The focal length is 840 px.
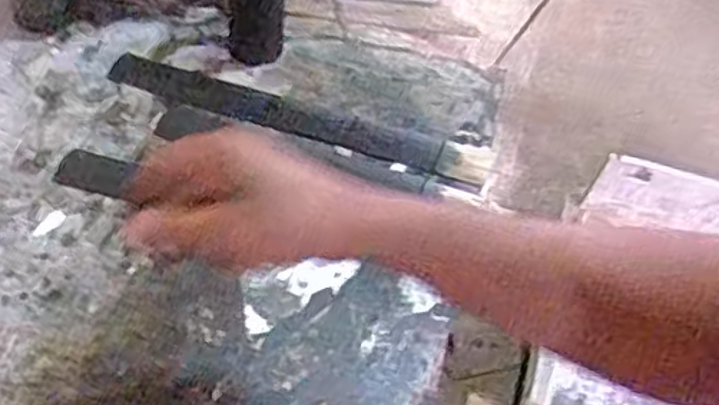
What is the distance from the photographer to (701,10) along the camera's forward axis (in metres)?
1.533

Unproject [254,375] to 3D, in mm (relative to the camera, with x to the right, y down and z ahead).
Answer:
(-73, 119, 577)

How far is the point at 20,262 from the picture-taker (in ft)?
2.051

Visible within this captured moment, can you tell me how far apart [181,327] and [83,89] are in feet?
0.936

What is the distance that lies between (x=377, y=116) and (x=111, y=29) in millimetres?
287

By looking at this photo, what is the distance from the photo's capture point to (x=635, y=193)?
1.152 m

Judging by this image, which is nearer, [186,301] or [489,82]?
[186,301]

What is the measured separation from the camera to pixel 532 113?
1321mm

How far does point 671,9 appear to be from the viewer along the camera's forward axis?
1512 millimetres

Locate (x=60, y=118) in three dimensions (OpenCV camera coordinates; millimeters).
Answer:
(-271, -77, 737)

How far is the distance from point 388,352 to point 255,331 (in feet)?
0.312

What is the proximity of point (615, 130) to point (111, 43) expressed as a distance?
0.822 meters

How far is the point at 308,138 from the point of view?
0.746 metres

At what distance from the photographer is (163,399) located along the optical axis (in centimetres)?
55.1

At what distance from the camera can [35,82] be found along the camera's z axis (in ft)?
2.512

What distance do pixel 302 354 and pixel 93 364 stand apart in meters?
0.146

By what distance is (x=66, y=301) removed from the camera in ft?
1.983

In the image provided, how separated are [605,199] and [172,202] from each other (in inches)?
32.39

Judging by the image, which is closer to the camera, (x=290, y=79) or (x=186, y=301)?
(x=186, y=301)

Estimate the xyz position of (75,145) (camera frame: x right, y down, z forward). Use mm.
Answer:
(-250, -50, 716)
